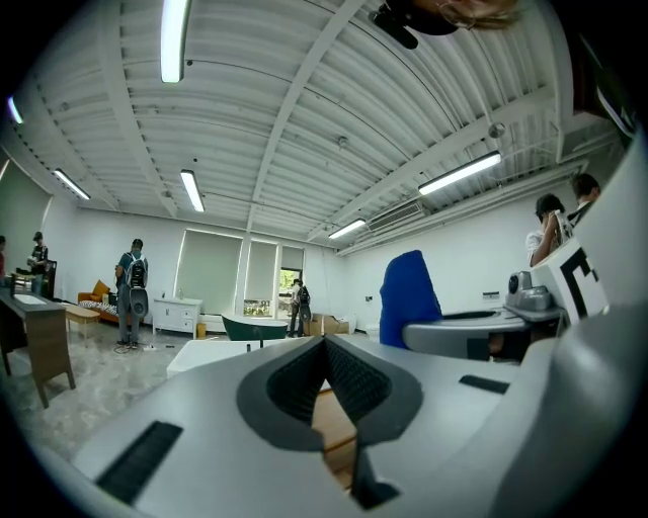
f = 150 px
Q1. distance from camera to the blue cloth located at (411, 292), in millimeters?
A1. 132 millimeters

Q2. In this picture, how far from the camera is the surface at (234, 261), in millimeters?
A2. 3653 millimeters

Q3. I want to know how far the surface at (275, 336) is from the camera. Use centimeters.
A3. 250.4 centimeters

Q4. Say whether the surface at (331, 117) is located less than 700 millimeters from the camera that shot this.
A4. no

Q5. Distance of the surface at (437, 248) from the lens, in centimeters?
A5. 285.2 centimeters

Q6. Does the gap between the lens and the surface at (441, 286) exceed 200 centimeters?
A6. yes

